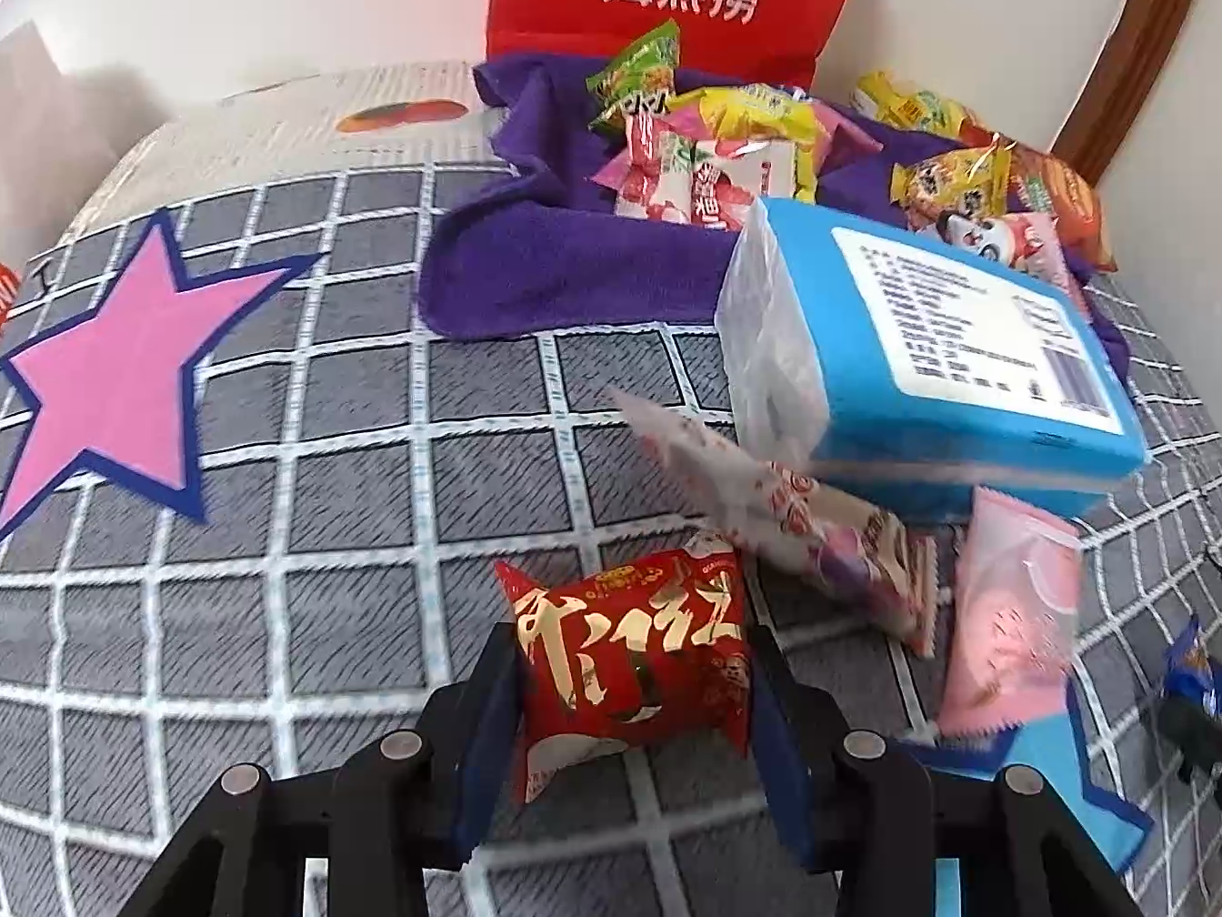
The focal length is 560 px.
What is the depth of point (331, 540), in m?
0.134
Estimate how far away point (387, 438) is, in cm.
15.2
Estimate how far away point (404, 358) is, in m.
0.167
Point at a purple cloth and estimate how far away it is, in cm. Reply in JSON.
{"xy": [541, 252], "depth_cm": 16.4}
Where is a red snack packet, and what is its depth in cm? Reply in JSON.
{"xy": [637, 650], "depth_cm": 10.2}
